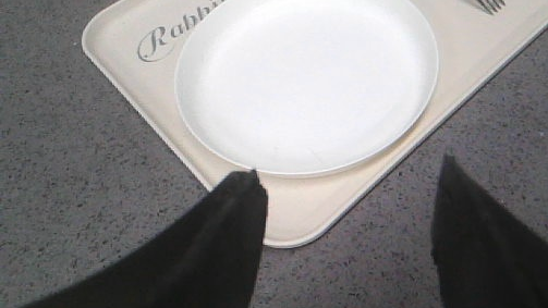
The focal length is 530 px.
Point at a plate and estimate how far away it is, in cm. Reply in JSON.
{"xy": [308, 72], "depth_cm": 38.8}
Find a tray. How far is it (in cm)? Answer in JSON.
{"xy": [134, 39], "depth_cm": 42.6}
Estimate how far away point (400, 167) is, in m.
0.341
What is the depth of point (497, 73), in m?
0.382
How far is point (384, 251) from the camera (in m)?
0.308
